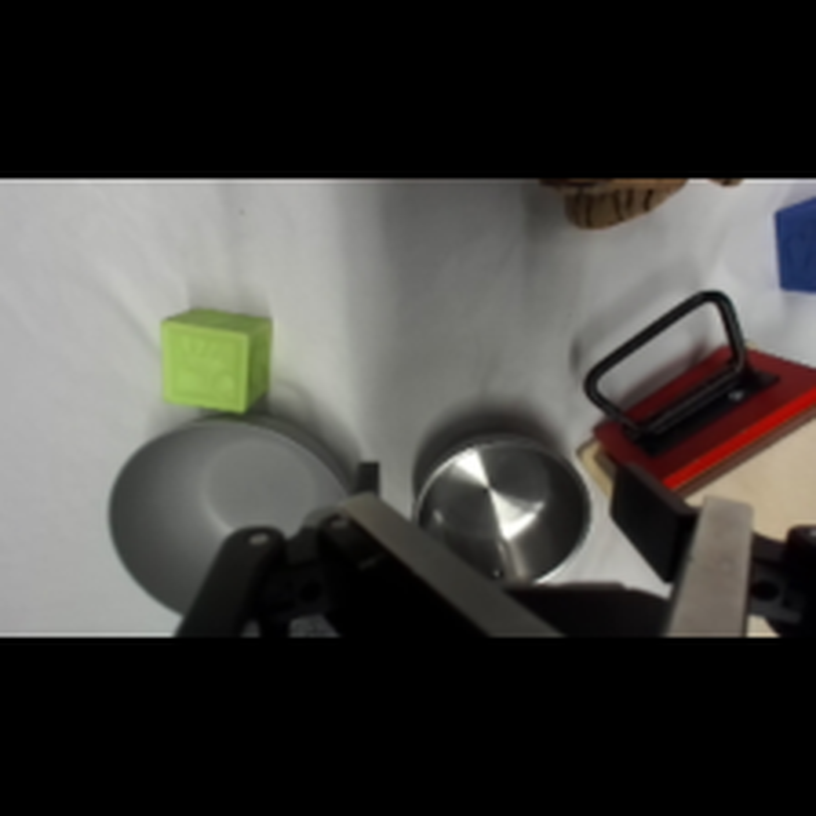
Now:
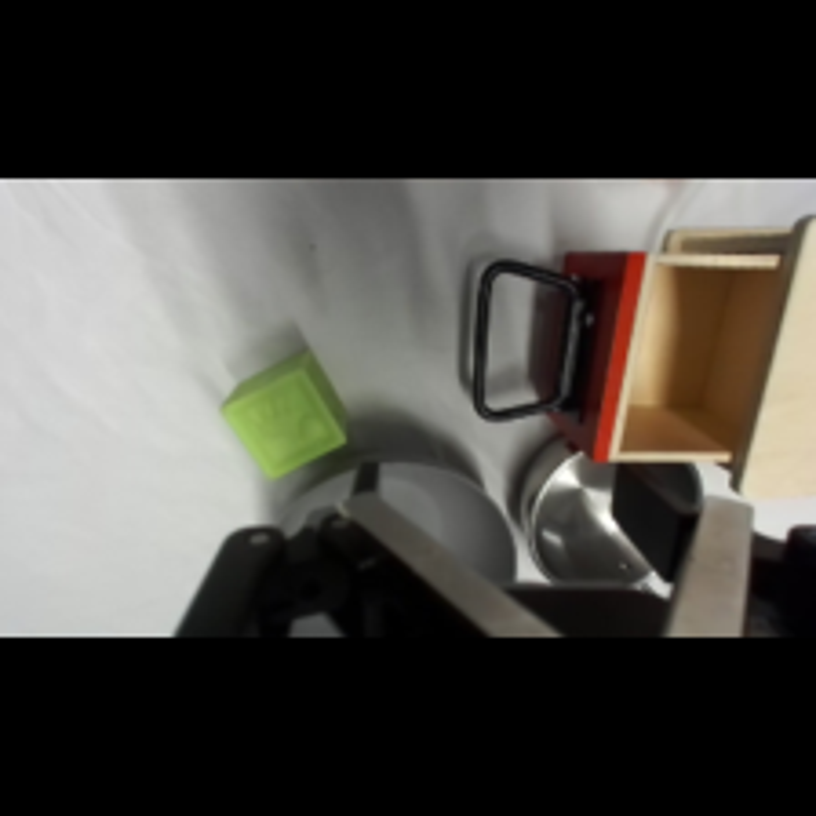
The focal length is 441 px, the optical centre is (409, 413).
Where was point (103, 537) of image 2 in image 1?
[5, 424]
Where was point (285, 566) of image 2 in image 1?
on the gripper
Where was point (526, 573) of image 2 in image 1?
hidden
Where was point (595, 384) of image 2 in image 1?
moved
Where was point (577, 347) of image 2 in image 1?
moved
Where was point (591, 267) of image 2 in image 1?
moved
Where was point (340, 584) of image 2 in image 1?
on the gripper
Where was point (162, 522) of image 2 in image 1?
[60, 426]
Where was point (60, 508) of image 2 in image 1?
out of view
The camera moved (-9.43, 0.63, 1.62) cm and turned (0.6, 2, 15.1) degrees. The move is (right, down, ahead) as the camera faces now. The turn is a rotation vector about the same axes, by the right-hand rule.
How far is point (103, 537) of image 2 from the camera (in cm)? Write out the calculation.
In image 1: (5, 424)
Lens distortion: small
Corrected for the turn = (5, 424) rotated by (-0.6, -2, -15.1) degrees = (-7, 540)
Parallax in x = -7 − 103 = -110 px
Pixels from centre = -7 − 409 = -416 px
Depth = (focal length × move right − pixels from centre × move ahead) ÷ parallax = (441 × (-9.43) − (-416) × 1.62) ÷ (-110) = (-4158.63 − (-673.92)) ÷ (-110) = -3484.71 ÷ (-110) = 31.7 cm
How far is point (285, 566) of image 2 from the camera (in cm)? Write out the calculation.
In image 1: it moves with the camera, so can't triangulate
Depth ≈ 10.1 cm
